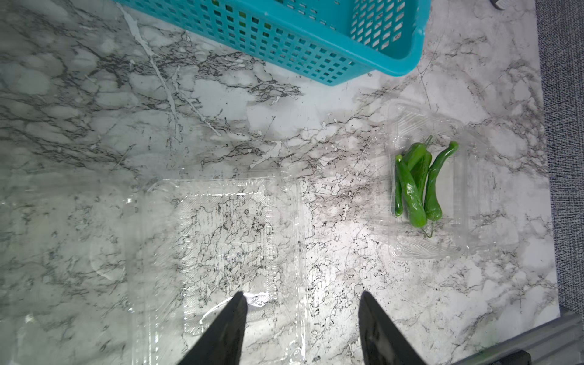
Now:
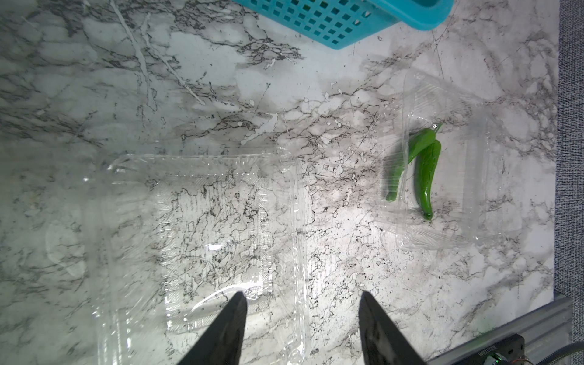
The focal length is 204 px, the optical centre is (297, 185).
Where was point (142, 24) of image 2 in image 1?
[173, 74]
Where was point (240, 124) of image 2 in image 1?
[249, 151]
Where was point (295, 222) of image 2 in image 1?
[297, 235]
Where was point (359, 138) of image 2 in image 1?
[354, 160]
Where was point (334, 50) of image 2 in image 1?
[329, 86]
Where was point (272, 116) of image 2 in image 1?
[276, 143]
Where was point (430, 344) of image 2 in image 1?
[431, 357]
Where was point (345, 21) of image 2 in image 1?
[336, 67]
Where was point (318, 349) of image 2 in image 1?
[319, 357]
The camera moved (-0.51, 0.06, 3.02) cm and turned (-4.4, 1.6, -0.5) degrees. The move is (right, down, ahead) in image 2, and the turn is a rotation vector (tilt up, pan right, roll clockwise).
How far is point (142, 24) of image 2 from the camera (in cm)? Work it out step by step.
In image 1: (173, 74)
Lens distortion: small, but non-square pixels can throw off triangulation
Depth ≈ 16.6 cm
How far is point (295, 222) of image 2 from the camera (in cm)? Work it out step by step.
In image 1: (297, 235)
Lens distortion: small
Corrected for the turn = (297, 235) rotated by (4.4, -1.6, 0.5) degrees = (291, 219)
Shift in x = 291 - 295 = -4 px, too small to triangulate
Depth ≈ 22.0 cm
